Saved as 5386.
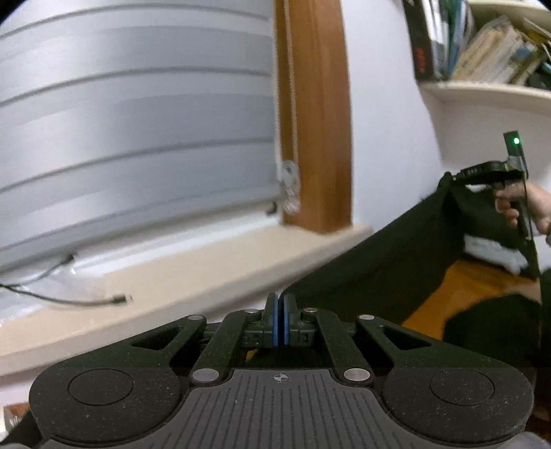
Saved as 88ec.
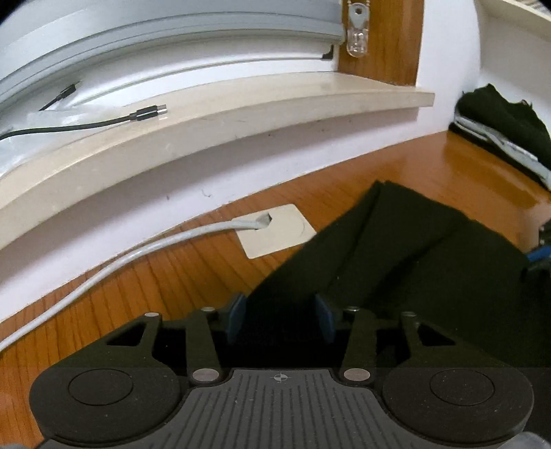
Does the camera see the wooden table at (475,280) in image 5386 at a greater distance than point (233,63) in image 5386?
Yes
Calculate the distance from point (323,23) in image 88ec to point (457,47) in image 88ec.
Around 40.3 cm
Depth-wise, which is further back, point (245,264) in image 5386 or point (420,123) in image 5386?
Point (420,123) in image 5386
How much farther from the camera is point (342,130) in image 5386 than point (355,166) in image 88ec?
7.6 cm
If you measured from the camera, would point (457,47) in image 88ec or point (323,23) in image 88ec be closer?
Point (323,23) in image 88ec
